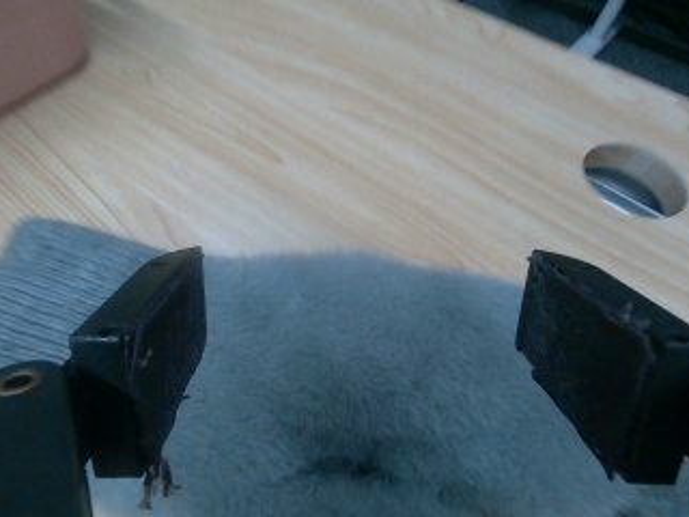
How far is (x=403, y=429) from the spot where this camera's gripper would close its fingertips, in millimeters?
50

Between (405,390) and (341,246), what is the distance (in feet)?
0.263

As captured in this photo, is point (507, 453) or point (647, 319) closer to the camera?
point (647, 319)

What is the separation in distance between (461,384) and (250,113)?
6.89 inches

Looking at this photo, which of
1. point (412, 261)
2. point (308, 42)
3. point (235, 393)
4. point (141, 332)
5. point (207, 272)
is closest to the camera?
point (141, 332)

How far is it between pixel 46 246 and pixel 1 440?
4.64 inches

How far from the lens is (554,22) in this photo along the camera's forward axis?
1501 mm

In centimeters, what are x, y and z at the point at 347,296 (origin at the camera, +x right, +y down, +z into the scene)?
(0.1, 1.2, 14.8)

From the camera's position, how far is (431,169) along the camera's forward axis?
23.4cm

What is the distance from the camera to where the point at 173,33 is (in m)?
0.277

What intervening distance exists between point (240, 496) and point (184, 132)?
176mm

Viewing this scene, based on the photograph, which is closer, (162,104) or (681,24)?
(162,104)

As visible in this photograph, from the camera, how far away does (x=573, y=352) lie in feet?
0.282

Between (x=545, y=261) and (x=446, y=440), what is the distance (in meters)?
0.066

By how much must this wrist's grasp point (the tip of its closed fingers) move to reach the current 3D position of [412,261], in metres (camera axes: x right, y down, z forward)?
(0.027, -0.005, 0.089)

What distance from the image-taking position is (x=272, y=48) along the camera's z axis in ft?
0.912

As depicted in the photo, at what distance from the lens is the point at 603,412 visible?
0.078 meters

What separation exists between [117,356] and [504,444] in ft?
0.378

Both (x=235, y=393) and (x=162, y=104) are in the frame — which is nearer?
(x=235, y=393)

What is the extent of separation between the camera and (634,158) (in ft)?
0.828

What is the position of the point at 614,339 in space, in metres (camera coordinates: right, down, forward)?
(0.043, 0.013, 0.076)

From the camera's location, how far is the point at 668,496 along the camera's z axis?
0.123 metres

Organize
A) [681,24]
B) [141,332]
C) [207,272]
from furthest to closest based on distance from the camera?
[681,24] > [207,272] > [141,332]

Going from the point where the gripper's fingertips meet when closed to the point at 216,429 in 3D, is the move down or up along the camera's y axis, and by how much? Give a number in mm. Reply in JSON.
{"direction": "down", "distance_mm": 41}

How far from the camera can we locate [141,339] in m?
0.067

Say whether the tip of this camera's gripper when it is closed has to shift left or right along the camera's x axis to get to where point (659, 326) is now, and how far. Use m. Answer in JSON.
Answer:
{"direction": "right", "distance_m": 0.045}

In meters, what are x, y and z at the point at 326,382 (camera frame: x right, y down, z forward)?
(-0.005, 0.036, 0.135)
